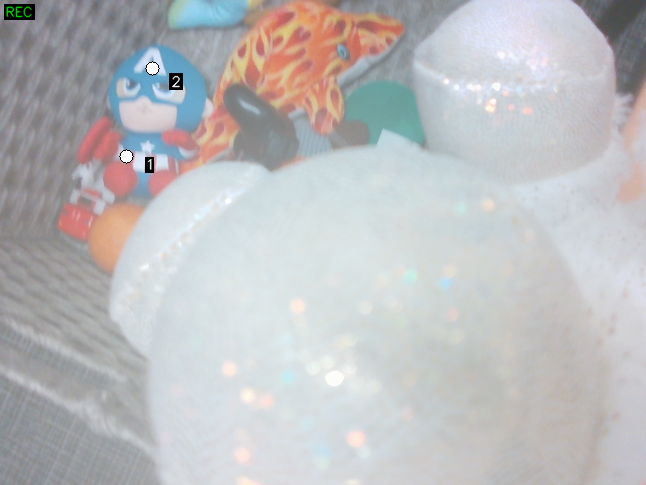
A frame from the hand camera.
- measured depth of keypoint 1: 65.3 centimetres
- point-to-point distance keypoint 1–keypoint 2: 9.6 centimetres
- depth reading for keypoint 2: 63.2 centimetres
